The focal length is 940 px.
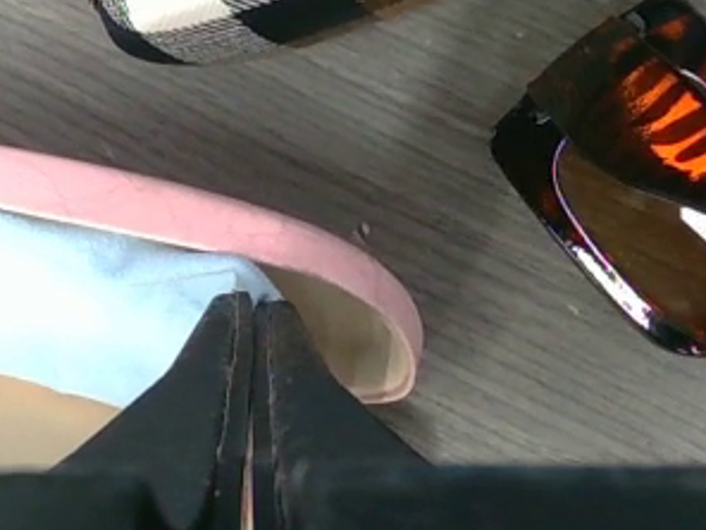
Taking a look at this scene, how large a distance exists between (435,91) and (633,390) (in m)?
0.070

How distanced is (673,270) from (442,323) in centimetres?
4.6

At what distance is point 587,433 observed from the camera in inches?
7.64

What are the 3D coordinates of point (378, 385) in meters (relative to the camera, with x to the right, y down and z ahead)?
(0.004, 0.023, 0.182)

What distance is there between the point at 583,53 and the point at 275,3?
6.5cm

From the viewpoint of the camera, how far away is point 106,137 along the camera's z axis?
0.208 m

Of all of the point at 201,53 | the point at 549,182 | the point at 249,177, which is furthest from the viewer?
the point at 249,177

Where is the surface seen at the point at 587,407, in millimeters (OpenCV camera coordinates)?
(46, 28, 193)

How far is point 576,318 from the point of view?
0.624 ft

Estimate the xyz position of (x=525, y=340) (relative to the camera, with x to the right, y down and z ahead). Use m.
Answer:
(0.034, 0.015, 0.194)

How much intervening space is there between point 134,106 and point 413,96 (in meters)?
0.063

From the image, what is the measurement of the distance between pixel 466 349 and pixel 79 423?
0.292ft

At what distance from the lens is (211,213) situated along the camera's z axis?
0.494 ft

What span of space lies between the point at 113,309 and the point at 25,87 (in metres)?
0.074

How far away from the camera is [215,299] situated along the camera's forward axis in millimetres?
142

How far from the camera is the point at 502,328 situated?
0.194 meters

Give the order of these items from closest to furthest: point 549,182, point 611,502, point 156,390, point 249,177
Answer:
point 611,502 → point 156,390 → point 549,182 → point 249,177

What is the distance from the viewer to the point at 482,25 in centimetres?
18.4

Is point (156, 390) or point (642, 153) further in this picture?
point (642, 153)

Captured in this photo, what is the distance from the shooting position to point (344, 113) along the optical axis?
0.194 metres

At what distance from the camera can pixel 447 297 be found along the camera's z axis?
196 mm

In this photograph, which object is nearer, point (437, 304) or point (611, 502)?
point (611, 502)
